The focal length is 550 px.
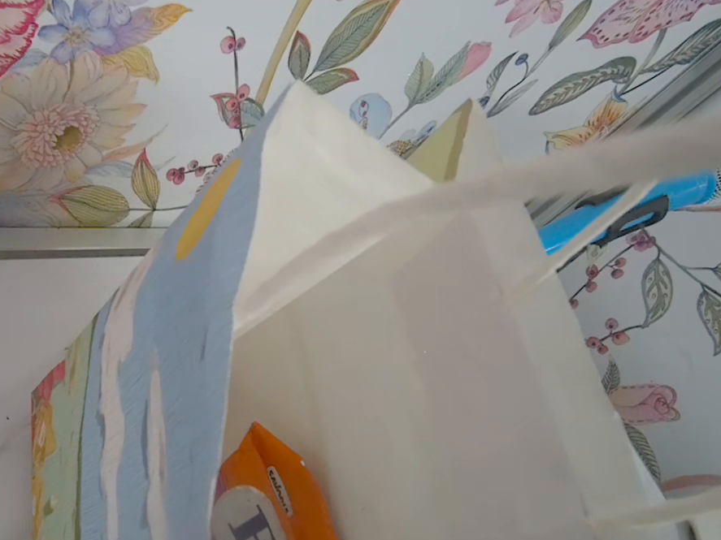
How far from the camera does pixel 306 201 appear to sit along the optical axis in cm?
16.5

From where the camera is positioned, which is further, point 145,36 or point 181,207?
point 181,207

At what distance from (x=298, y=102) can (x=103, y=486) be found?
12.3 cm

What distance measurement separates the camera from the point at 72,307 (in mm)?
373

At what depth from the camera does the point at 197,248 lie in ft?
0.429

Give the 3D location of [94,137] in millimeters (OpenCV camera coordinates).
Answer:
(-200, -97, 390)

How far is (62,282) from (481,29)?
407 mm

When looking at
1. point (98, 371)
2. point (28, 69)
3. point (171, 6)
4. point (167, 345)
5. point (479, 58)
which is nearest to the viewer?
point (167, 345)

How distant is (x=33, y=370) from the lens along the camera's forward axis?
0.328 metres

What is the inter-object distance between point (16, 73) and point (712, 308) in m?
0.743

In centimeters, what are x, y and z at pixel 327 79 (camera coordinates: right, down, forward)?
(-3.3, -15.0, 48.8)

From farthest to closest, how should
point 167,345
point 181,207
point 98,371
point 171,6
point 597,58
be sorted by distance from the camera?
point 597,58 → point 181,207 → point 171,6 → point 98,371 → point 167,345

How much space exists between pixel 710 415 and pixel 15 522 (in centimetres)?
74.0

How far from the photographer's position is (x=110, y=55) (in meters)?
0.351

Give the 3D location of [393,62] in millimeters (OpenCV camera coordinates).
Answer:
(21, -165, 514)

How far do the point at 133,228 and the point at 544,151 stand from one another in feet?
1.654

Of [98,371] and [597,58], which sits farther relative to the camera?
[597,58]

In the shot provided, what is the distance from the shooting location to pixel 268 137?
0.143m

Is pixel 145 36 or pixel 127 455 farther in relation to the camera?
pixel 145 36

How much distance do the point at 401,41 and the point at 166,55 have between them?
20.6 cm

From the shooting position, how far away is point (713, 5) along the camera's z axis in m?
0.660

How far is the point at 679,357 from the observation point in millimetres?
763

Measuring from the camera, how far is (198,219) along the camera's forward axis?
0.139 metres
